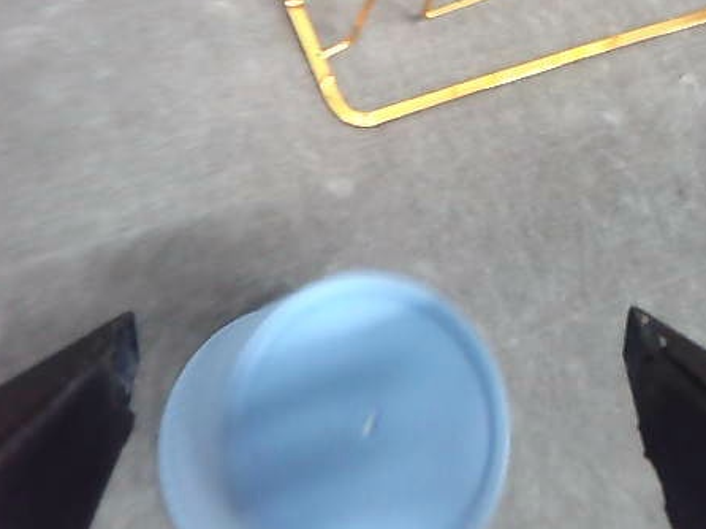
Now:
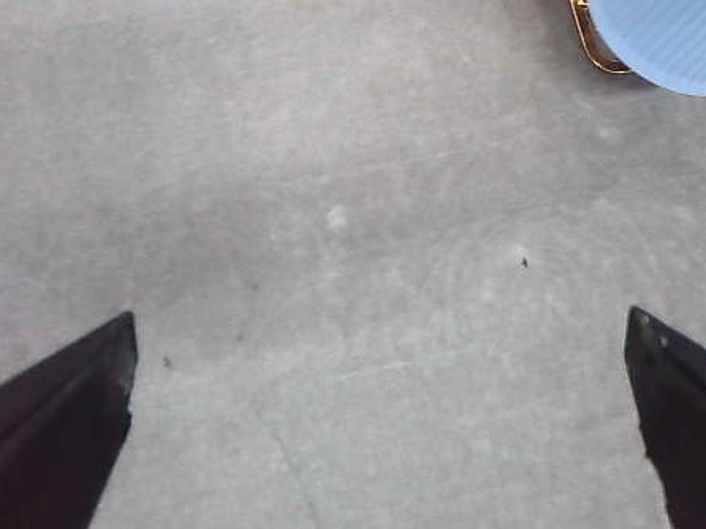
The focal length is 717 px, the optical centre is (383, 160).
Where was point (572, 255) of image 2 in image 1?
hidden
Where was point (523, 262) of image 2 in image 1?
hidden
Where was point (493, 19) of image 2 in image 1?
[196, 63]
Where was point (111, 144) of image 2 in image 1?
out of view
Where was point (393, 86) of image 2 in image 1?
[67, 151]
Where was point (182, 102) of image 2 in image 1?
out of view
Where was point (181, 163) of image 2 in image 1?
out of view
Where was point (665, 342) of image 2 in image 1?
on the gripper
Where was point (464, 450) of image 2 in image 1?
out of view
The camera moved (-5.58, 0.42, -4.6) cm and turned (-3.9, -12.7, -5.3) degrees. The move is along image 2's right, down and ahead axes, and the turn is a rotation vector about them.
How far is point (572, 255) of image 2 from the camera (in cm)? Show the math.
In image 1: hidden, so can't triangulate
Estimated depth ≈ 30.1 cm
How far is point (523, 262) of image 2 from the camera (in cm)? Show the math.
In image 1: hidden, so can't triangulate
Estimated depth ≈ 29.9 cm
